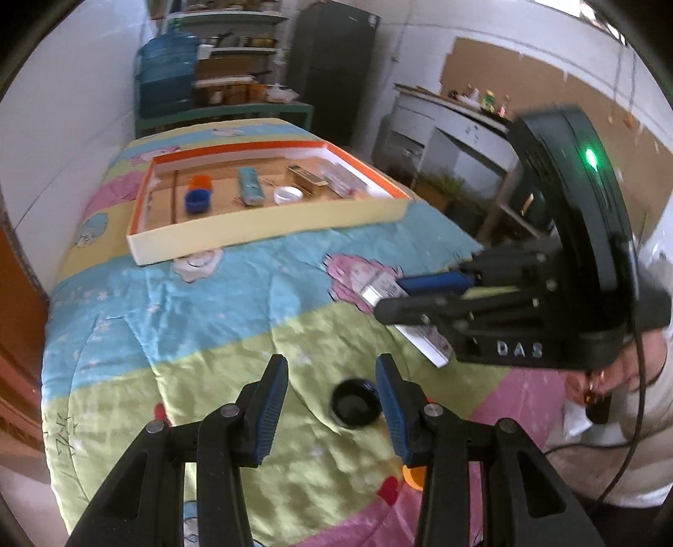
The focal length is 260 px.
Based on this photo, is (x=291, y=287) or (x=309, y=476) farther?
(x=291, y=287)

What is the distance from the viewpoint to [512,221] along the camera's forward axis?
3.533 ft

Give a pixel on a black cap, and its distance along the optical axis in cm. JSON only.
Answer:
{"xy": [353, 402], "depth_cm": 14.3}

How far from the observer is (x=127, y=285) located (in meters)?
0.16

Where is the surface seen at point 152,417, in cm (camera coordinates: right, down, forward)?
(-10.3, 7.1, 10.8)

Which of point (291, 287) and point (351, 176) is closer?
point (291, 287)

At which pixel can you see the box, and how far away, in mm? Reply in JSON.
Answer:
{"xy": [381, 291], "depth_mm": 172}

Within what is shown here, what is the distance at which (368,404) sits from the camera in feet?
0.47

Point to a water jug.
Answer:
(166,75)

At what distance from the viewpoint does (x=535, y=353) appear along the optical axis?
0.244 ft

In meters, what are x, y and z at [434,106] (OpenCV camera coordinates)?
(0.546, -1.006, 1.046)

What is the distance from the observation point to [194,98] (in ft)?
2.46

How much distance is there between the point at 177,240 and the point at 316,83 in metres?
2.18

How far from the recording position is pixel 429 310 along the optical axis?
0.441ft

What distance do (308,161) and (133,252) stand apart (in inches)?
12.63

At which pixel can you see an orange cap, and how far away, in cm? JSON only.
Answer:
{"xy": [414, 478], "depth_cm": 10.8}

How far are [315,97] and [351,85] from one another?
37.6 centimetres

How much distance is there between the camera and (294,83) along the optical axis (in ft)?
5.32

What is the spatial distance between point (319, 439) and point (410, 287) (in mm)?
116

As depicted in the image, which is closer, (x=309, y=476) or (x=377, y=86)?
(x=309, y=476)

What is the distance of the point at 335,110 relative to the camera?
6.204 feet
